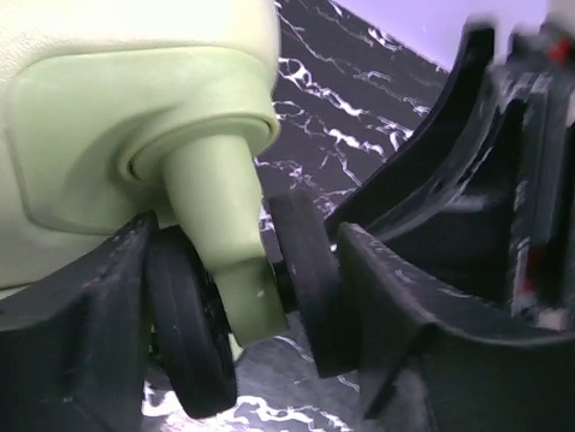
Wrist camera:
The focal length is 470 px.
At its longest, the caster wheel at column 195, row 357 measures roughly 4.4 centimetres.
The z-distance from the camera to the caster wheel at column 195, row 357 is 10.2 centimetres.
